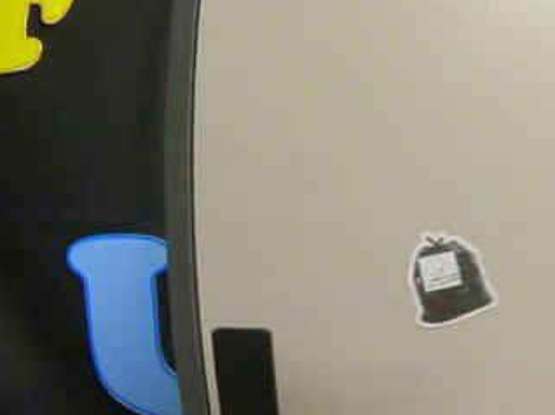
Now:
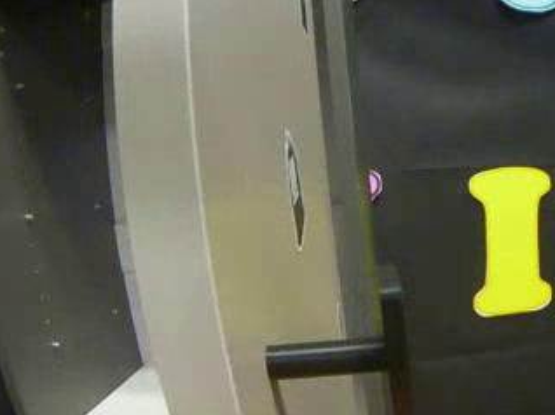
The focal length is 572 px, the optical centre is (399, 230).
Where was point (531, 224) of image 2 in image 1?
out of view
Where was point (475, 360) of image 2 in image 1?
out of view
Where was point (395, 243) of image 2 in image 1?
out of view
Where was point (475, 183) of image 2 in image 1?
out of view
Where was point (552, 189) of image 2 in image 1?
out of view
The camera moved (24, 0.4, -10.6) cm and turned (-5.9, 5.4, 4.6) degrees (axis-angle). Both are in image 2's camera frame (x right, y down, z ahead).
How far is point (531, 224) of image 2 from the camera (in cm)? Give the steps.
Same point in image 1: out of view, so can't triangulate
Depth: about 96.5 cm
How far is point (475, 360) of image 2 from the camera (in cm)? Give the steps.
Same point in image 1: out of view, so can't triangulate
Depth: about 98.3 cm
